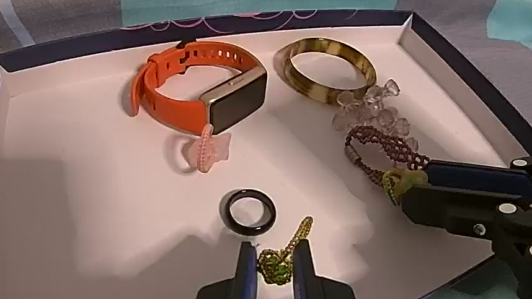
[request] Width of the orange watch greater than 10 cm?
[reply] no
